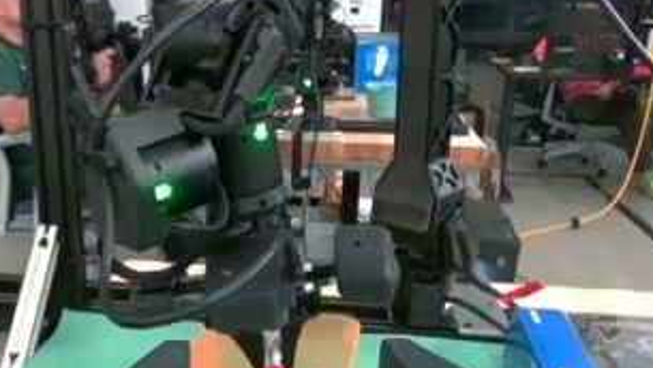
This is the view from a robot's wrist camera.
- nearer the camera? the spot at x=414, y=364 or the spot at x=583, y=150
- the spot at x=414, y=364
- The spot at x=639, y=202 vs the spot at x=43, y=255, which is nearer the lens?
- the spot at x=43, y=255
- what's the real distance the spot at x=628, y=93 to the spot at x=43, y=255
- 143.7in
